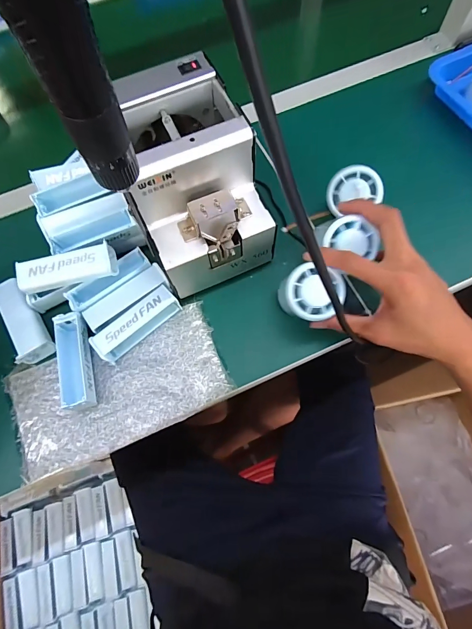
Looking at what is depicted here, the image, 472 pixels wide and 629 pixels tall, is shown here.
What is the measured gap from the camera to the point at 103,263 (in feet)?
1.16

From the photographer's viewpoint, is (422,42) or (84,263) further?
(422,42)

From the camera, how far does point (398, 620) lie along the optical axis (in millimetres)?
317

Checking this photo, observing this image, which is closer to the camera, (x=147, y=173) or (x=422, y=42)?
(x=147, y=173)

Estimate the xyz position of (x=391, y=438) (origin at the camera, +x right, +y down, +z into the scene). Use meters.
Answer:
(0.456, 0.366, 0.955)

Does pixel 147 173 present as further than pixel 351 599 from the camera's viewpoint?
No

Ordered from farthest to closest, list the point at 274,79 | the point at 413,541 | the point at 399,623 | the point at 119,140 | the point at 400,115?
the point at 274,79, the point at 413,541, the point at 400,115, the point at 399,623, the point at 119,140

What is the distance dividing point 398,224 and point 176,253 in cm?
21.0

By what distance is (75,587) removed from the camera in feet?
2.17

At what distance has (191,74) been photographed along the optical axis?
0.31 meters

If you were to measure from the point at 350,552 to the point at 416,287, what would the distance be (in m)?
0.35

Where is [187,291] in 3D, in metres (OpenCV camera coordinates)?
(-0.056, -0.027, 0.381)

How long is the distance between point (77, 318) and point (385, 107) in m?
0.53

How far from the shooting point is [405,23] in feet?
1.97

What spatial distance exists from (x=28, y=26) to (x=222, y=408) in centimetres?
75.0

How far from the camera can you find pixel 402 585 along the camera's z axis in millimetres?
396

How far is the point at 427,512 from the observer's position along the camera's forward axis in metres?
0.85

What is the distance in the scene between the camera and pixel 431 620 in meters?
0.32

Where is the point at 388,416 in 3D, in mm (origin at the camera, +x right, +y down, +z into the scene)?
(462, 308, 980)

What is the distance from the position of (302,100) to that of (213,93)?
0.27m

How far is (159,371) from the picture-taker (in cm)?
35.8

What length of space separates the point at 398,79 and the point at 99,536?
3.278 feet

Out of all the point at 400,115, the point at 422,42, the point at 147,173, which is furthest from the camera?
the point at 422,42
